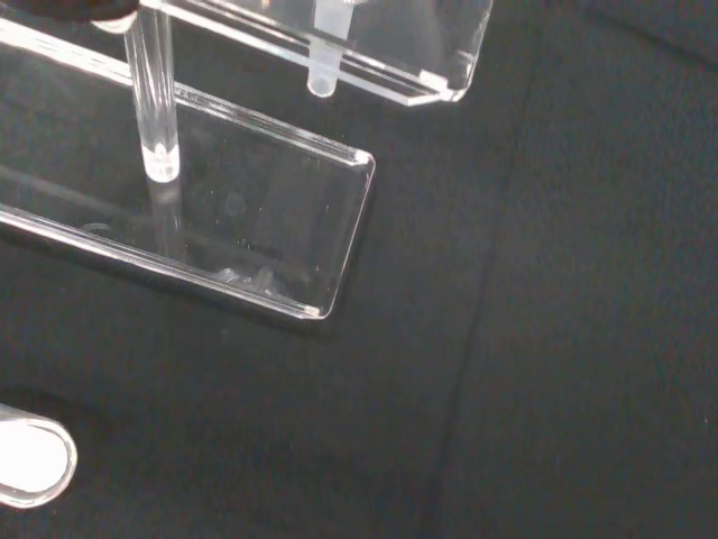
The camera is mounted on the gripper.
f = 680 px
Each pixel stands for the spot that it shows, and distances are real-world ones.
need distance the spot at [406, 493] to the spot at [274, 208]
The distance is about 15.2 cm.
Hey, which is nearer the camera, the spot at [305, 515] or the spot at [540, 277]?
The spot at [305, 515] is closer to the camera.
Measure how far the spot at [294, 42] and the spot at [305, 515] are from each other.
Close to 21.5 cm.
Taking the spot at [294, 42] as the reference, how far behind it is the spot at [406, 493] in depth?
Roughly 15.2 cm farther from the camera.
